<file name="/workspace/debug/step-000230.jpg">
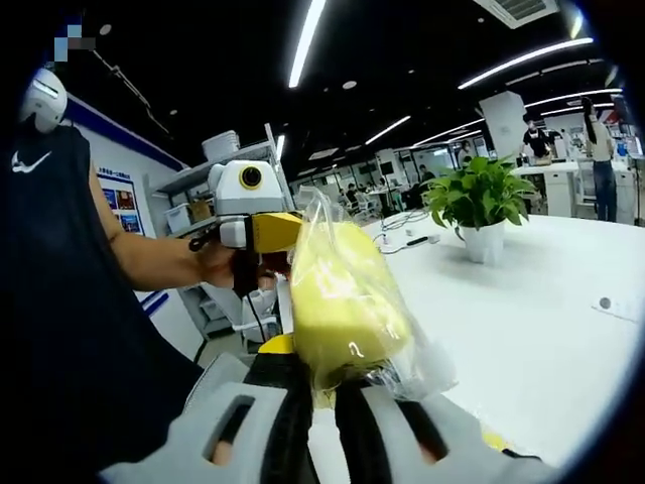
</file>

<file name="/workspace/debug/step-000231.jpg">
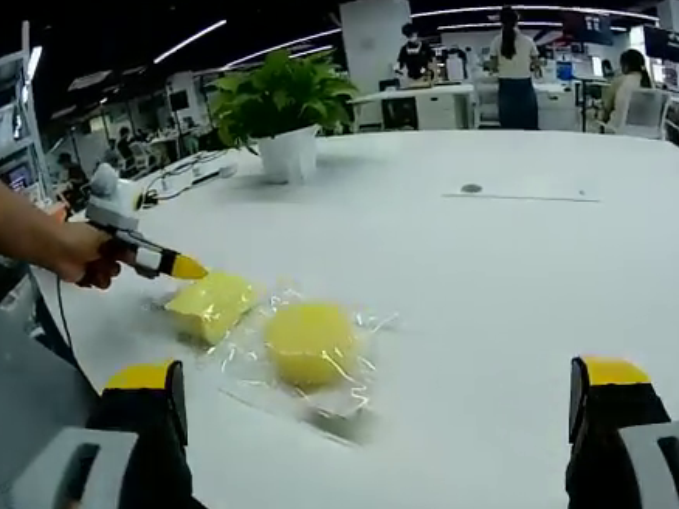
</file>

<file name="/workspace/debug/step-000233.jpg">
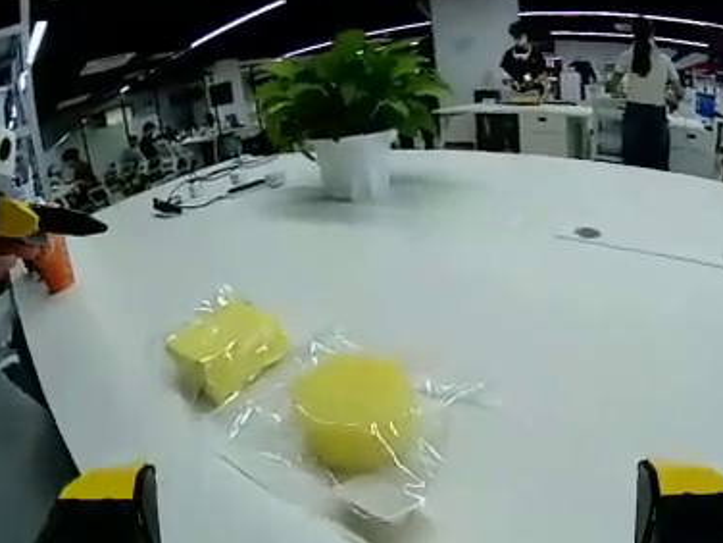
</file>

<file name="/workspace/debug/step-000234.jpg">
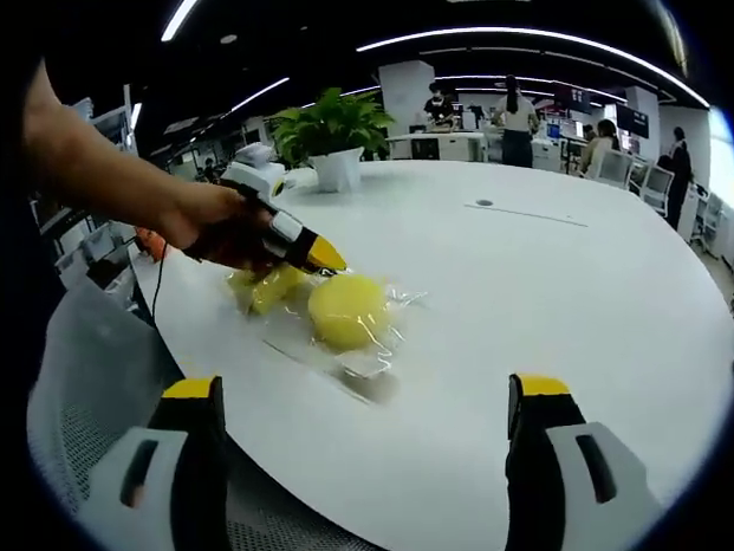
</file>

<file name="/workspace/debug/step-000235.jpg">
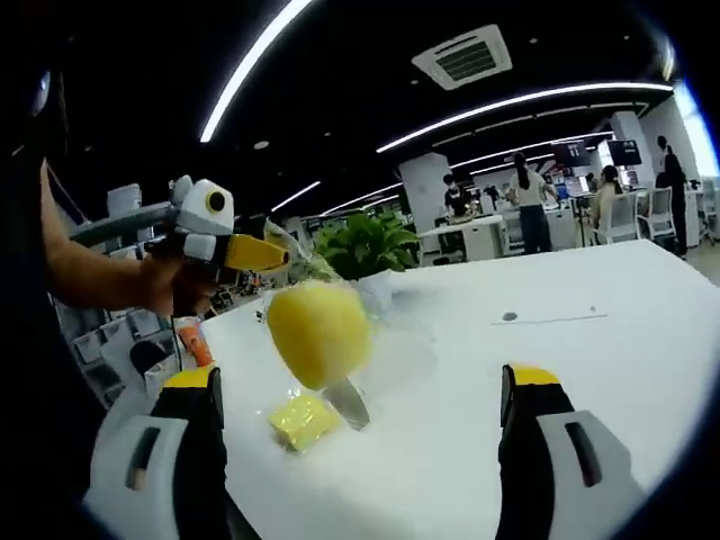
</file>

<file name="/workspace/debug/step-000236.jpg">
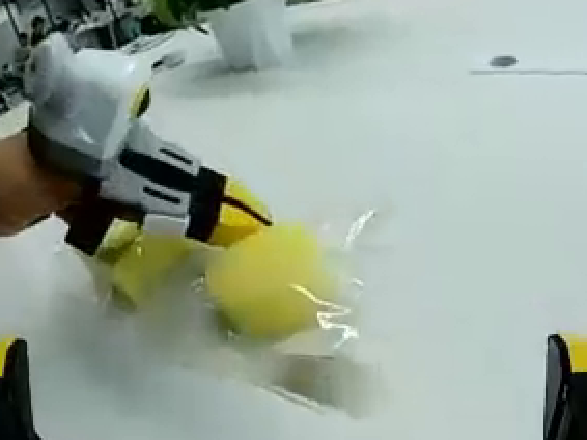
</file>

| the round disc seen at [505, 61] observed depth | 0.5 m |
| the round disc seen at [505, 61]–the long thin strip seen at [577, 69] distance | 0.1 m |
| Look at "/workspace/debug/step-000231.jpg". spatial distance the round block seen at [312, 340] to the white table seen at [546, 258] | 0.3 m |
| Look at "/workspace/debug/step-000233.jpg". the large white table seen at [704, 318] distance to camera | 0.3 m |
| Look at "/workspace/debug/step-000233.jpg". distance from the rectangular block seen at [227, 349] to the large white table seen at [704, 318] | 0.5 m |
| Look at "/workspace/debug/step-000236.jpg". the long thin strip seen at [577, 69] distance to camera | 0.4 m |
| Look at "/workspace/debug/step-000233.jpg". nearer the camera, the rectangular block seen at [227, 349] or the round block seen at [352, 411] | The round block |
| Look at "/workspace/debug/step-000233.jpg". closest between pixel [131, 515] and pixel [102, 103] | Pixel [131, 515] |
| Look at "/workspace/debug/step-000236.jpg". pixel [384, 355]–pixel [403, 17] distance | 0.8 m |
